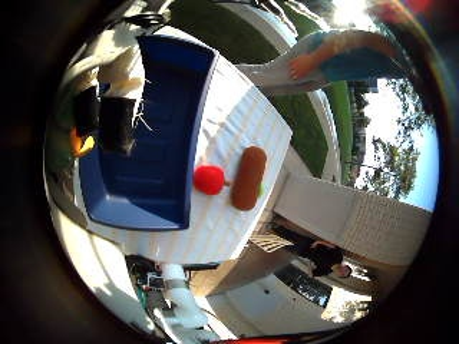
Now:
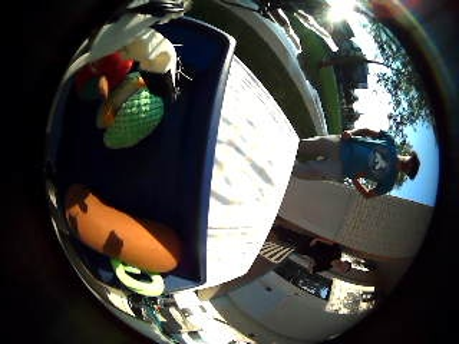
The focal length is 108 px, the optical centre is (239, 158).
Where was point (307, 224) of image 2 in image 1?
[308, 225]
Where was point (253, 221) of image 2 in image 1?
hidden
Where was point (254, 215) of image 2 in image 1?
hidden
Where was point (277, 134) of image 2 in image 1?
[266, 123]
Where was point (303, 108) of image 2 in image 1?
[310, 110]
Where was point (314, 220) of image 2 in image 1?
[315, 221]
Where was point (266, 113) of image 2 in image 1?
[254, 105]
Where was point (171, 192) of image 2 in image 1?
[174, 152]
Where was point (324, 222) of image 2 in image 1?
[325, 224]
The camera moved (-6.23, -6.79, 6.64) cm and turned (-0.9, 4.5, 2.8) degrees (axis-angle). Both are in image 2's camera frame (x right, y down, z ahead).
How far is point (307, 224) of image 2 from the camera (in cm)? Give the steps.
In image 1: (308, 225)
Lens distortion: too large to triangulate
Estimated depth ≈ 129.6 cm
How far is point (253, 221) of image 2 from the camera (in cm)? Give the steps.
In image 1: hidden, so can't triangulate
Estimated depth ≈ 32.5 cm
